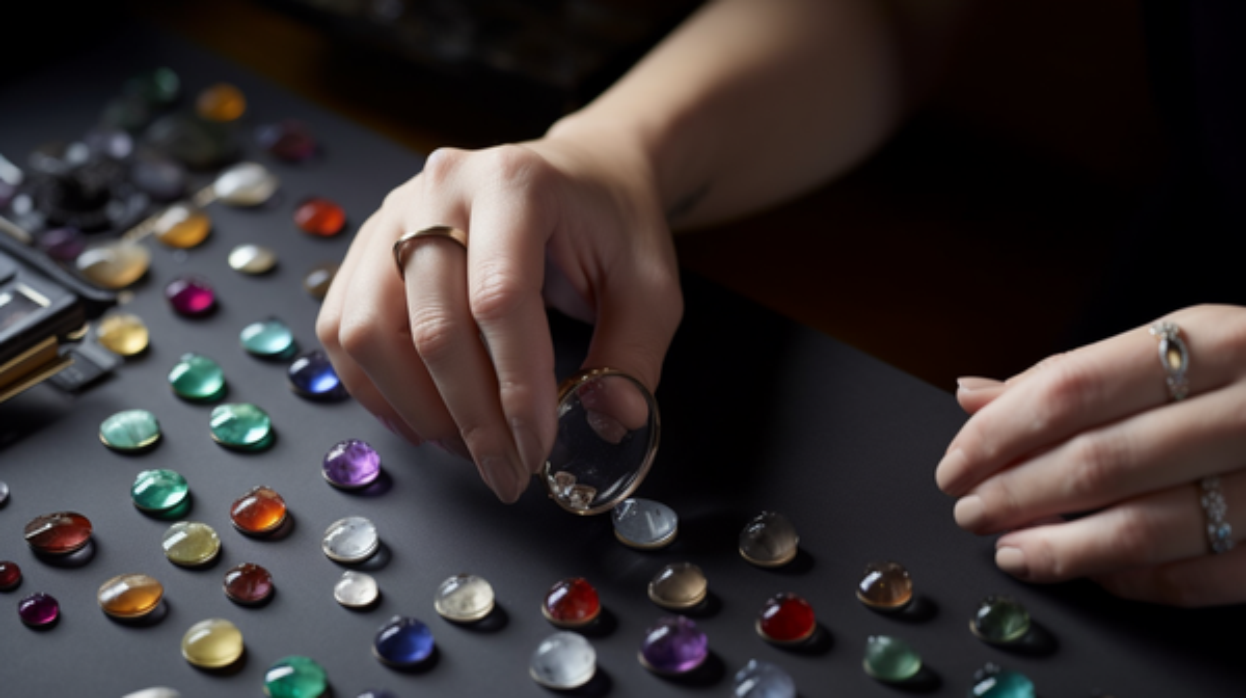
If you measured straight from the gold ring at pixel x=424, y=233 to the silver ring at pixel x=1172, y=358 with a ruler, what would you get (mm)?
185 mm
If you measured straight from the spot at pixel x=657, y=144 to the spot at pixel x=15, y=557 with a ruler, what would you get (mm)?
213 mm
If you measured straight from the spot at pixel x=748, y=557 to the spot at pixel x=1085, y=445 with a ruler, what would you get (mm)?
85 mm
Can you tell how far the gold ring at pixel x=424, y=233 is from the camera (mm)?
431 mm
